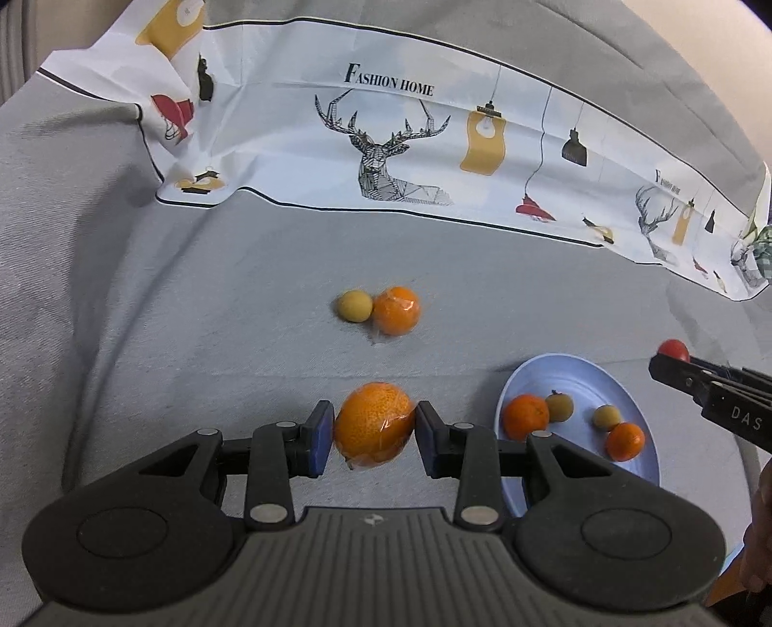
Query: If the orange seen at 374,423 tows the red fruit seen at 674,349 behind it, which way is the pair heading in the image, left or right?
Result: Left
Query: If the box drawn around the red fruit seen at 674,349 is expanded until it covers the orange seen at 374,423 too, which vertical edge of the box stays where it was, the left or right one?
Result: Right
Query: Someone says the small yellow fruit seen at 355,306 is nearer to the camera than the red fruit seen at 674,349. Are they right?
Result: No
